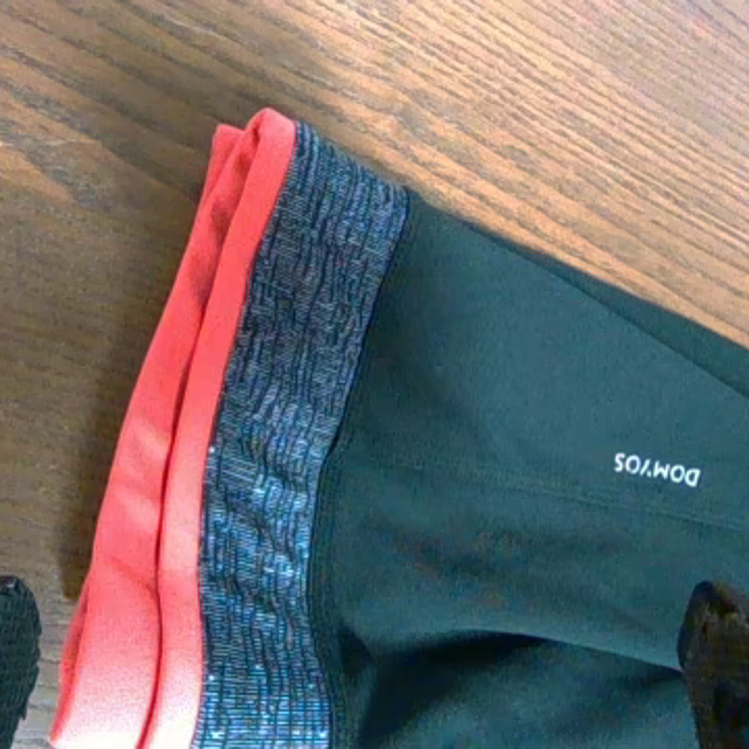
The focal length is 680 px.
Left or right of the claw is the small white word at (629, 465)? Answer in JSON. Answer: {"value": "right"}
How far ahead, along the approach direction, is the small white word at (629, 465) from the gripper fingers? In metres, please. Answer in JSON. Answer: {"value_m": 0.139}
